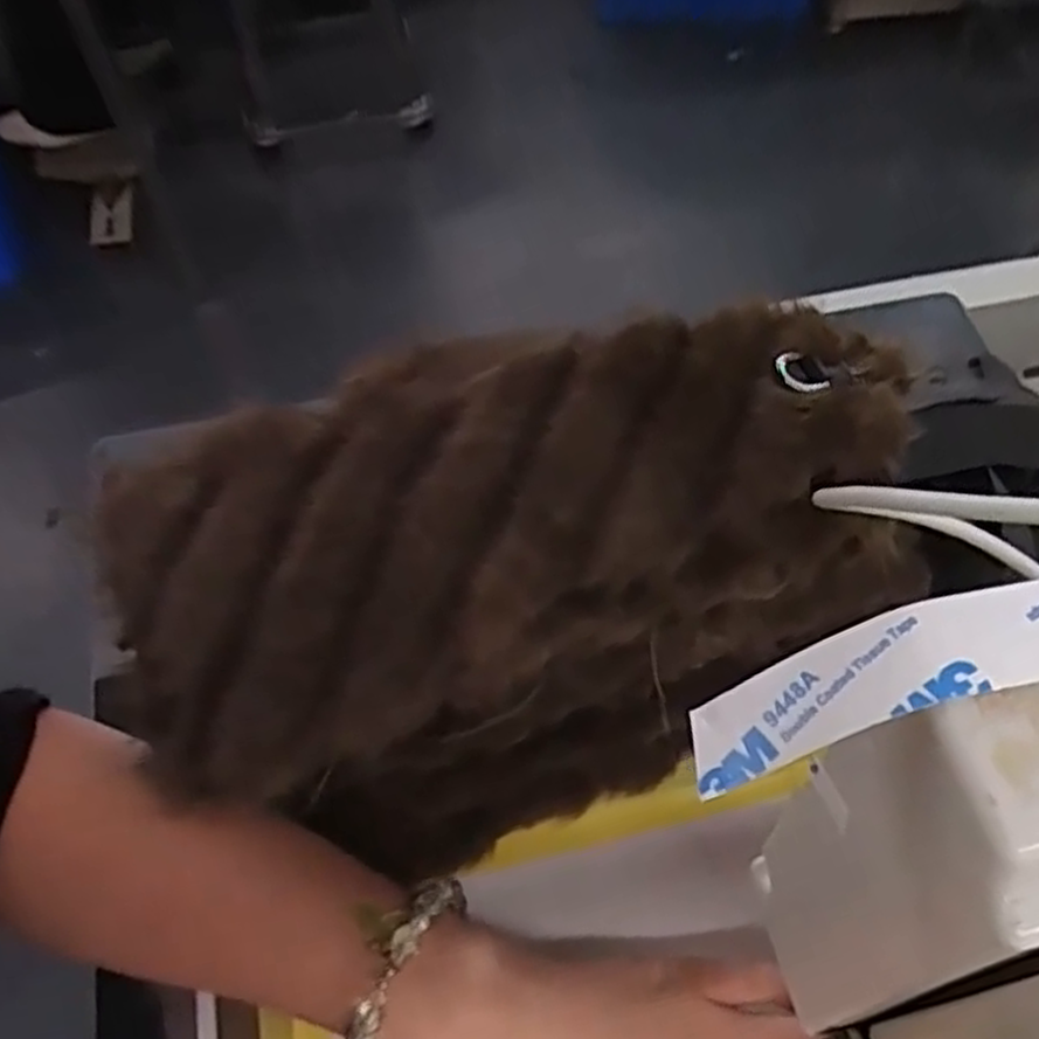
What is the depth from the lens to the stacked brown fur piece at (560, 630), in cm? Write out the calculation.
Edge pixels: (114, 721), (910, 412)
Physical size across the line of sight ~ 31.2 cm
Size in the image = sqrt((910 - 114)**2 + (721 - 412)**2) = 854 px
Focal length ~ 930 px
Depth = focal length * physical size / size in the image = 930 * 31.2 / 854 = 34.0 cm
